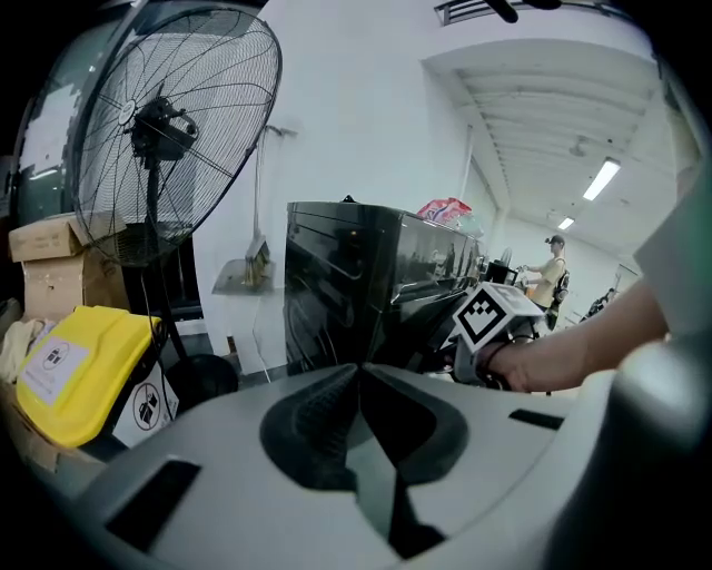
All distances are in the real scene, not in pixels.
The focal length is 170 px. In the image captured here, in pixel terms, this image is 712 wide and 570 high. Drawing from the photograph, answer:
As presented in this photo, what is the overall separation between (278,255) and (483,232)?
851 millimetres

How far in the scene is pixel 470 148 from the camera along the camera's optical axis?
4.919 feet

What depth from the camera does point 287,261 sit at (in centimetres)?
54.5

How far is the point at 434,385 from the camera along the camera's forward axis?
7.2cm

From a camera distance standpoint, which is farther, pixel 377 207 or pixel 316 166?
pixel 316 166

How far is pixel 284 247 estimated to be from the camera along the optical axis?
2.545 ft

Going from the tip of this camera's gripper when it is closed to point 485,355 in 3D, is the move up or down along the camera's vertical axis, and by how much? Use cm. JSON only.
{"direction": "down", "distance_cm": 3.3}

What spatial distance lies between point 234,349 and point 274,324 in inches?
15.78

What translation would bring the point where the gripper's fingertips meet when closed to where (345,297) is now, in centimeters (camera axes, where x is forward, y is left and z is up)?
(17.5, 2.8, 3.0)

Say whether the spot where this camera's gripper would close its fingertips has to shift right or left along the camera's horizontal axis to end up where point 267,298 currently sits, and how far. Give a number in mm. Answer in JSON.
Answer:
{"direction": "left", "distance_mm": 370}

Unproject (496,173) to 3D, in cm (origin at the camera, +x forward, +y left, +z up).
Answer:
(232.7, -270.1, 214.8)

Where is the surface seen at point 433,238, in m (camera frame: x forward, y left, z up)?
(0.230, -0.112, 0.067)

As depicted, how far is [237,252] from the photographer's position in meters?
0.649

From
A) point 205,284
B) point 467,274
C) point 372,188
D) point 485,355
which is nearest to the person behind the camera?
point 485,355

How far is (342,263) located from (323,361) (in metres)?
0.264

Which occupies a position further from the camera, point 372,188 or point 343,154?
point 372,188

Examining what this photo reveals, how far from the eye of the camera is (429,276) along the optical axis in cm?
26.0

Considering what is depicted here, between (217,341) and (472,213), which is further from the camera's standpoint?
(217,341)

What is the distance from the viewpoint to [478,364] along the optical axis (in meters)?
0.167

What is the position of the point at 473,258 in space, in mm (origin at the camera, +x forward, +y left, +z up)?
(369, -291, 63)

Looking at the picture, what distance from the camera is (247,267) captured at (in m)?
0.546

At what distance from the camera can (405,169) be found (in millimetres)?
1063

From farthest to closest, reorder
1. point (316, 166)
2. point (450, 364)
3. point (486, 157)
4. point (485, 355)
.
point (486, 157) → point (316, 166) → point (450, 364) → point (485, 355)

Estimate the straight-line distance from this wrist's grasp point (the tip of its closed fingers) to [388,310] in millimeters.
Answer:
125

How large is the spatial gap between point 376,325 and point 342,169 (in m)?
0.886

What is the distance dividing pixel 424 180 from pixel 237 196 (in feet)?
4.447

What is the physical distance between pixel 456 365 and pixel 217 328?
1.009 metres
